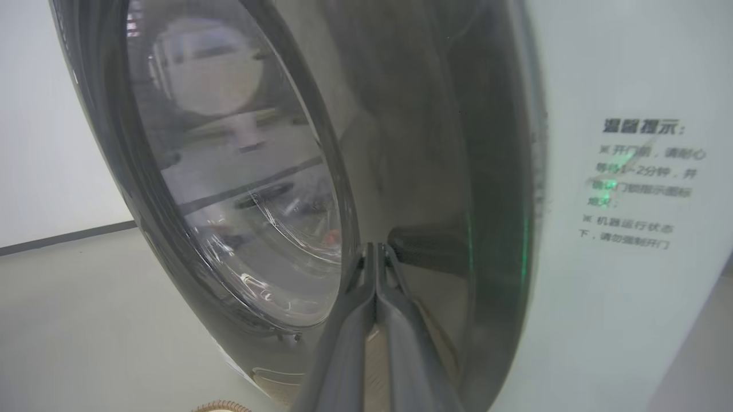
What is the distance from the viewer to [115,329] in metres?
0.75

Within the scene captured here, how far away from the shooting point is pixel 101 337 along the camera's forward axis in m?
0.73

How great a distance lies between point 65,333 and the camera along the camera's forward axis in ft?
2.47

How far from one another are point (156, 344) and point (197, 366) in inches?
6.78

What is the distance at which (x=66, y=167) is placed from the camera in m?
1.15

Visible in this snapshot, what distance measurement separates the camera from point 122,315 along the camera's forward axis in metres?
0.81

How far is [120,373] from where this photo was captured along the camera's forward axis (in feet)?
2.01

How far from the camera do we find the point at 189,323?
746mm

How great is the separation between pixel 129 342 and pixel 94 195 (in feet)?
3.01

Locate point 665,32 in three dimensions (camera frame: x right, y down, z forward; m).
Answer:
(0.079, -0.045, 0.067)

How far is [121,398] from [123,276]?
0.61 meters

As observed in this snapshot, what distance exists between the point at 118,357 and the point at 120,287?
1.258ft

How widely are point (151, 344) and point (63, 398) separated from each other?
187 millimetres

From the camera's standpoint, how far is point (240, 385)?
0.57 m

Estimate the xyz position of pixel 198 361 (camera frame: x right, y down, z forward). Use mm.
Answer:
(-383, 360, 629)

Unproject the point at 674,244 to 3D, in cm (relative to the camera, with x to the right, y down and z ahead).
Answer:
(9.7, 1.3, 8.3)

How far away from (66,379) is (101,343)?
0.11 meters

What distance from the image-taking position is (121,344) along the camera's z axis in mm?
699
